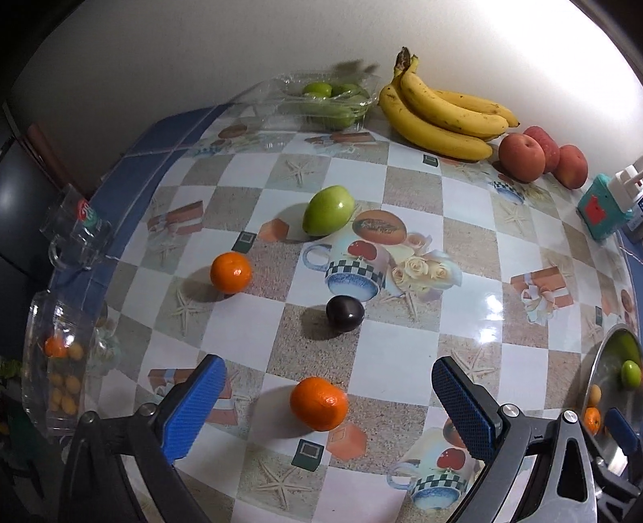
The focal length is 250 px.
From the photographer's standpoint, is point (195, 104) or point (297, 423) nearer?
point (297, 423)

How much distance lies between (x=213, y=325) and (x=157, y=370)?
0.079m

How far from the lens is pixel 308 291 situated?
21.6cm

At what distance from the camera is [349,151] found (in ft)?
0.977

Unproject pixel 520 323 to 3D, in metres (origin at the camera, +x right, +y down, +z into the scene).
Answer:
(0.192, 0.055, 0.179)

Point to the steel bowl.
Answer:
(606, 363)

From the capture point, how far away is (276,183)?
0.280 metres

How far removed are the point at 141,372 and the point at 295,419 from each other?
0.167 m

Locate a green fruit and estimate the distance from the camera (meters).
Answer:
[328,210], 0.215 meters

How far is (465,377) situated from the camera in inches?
3.19

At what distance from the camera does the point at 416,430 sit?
0.150m

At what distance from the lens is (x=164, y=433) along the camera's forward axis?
51mm

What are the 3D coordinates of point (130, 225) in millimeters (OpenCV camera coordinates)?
(-282, -61, 287)

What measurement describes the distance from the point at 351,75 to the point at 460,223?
0.315 metres

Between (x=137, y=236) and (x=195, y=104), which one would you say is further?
(x=195, y=104)

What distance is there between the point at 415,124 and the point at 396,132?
0.154 ft

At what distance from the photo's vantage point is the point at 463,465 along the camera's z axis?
12.7 cm

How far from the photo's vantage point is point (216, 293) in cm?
22.2

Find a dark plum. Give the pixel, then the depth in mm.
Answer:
(345,313), 181 mm

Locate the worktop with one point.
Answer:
[403, 201]
